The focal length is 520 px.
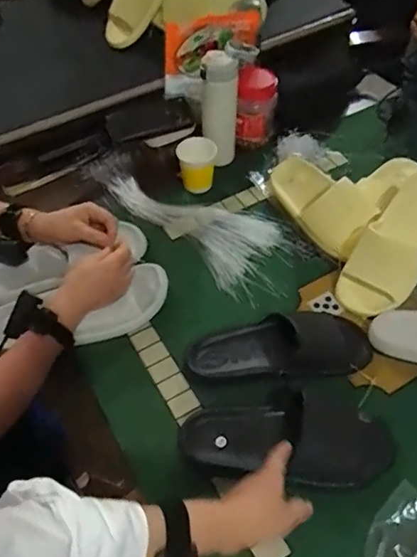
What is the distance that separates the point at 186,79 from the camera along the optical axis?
3.248 ft

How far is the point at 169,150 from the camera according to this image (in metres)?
0.979

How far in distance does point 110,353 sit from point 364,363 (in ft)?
1.191

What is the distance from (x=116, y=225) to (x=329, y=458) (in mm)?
465

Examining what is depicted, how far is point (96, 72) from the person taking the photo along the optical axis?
107.2 cm

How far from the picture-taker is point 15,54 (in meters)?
1.122

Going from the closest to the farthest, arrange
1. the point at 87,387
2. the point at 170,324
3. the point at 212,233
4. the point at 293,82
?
the point at 87,387
the point at 170,324
the point at 212,233
the point at 293,82

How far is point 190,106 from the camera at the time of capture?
1.042 m

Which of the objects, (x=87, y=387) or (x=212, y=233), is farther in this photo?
(x=212, y=233)

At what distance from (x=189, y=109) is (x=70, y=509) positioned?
846 mm

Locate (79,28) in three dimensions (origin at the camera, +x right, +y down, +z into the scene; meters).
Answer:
(-0.279, -0.540, 1.117)

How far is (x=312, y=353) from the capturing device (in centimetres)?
72.2

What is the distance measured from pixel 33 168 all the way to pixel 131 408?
49.8cm

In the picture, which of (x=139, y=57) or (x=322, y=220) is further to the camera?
(x=139, y=57)

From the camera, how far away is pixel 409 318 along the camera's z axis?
759mm

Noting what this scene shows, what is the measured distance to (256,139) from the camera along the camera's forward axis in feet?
3.286

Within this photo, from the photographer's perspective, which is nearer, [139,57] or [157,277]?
[157,277]

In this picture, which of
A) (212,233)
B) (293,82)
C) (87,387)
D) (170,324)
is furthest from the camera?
(293,82)

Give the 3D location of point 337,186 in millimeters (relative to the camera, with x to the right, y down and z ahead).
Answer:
(210, -150, 840)

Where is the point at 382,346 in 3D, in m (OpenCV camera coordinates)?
(0.251, 0.097, 0.744)

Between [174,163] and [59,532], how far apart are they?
29.85 inches

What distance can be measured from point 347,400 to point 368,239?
0.796 feet

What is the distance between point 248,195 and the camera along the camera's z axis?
0.958 metres
